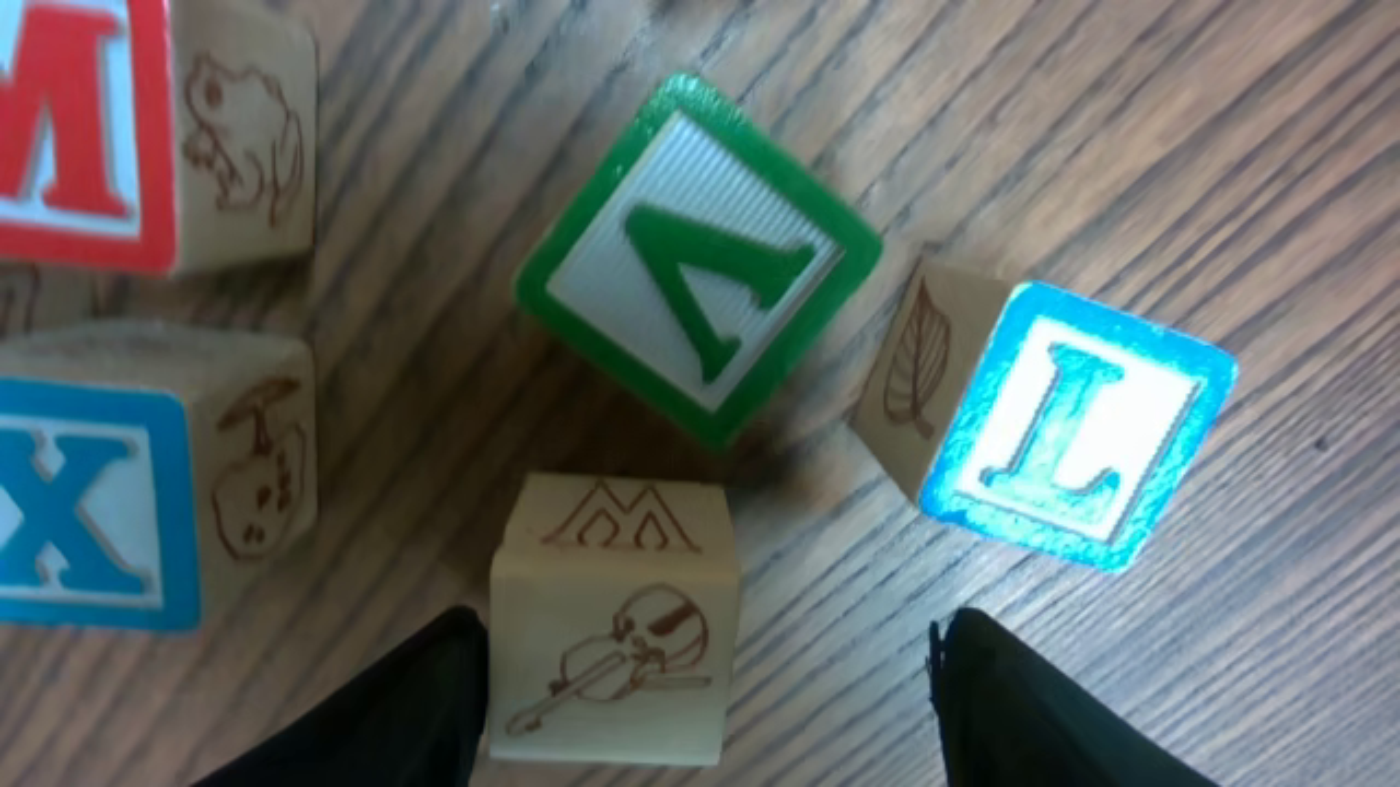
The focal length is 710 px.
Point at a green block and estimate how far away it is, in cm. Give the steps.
Position in the image: (696, 265)
Edges: (610, 373), (784, 154)
Size in the image = sqrt((784 - 610)**2 + (373 - 154)**2) = 280 px
Physical size ~ 2.9 cm
Distance = focal length * physical size / size in the image = 710 * 2.9 / 280 = 7.4 cm
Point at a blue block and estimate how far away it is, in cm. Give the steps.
Position in the image: (1097, 394)
Edges: (1030, 545), (1130, 314)
Size in the image = sqrt((1130 - 1030)**2 + (545 - 314)**2) = 252 px
Physical size ~ 2.9 cm
Distance = focal length * physical size / size in the image = 710 * 2.9 / 252 = 8.2 cm
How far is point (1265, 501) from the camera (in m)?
0.121
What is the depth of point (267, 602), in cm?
11.6
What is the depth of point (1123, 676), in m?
0.129
